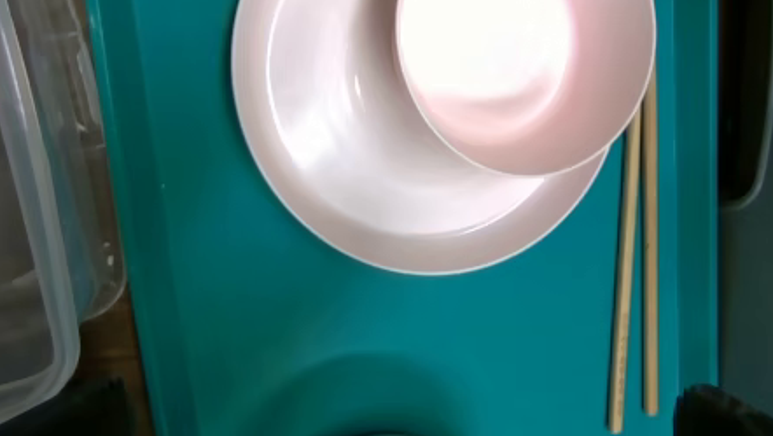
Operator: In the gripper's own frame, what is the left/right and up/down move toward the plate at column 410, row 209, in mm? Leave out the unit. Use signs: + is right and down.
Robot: 3, 51
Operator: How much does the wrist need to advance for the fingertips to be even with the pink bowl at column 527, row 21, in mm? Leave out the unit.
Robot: 221
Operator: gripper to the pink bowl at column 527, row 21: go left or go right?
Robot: right
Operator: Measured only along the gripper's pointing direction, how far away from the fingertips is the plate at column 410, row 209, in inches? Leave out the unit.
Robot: 7
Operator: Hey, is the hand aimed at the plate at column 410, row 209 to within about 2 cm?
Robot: No
